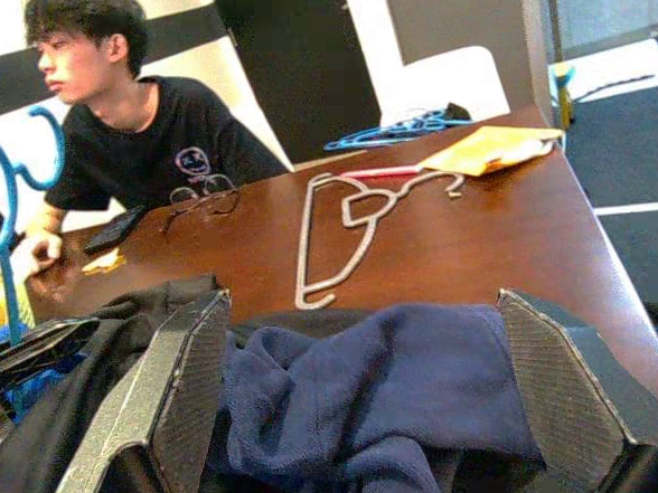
1. Measured from the camera, is the person at (135, 124) farther than the spot at pixel (530, 418)?
1. No
2. Yes
2
2. Measured from the camera, is the spot at pixel (617, 411) farther than the spot at pixel (131, 177)?
1. Yes
2. No
2
3. Measured from the camera, is the spot at pixel (199, 285) farther than the spot at pixel (494, 112)?
1. Yes
2. No
2
4. Measured from the camera, is the spot at pixel (304, 304) farther than the spot at pixel (326, 453)?
1. Yes
2. No
1
5. Straight-line distance, the person at (135, 124) to the spot at pixel (494, 112)?
1. 14.5 in
2. 27.4 in
2
6. Estimate the true distance between the spot at pixel (199, 285) and the spot at pixel (530, 418).
1. 17.5 in
2. 8.9 in
1
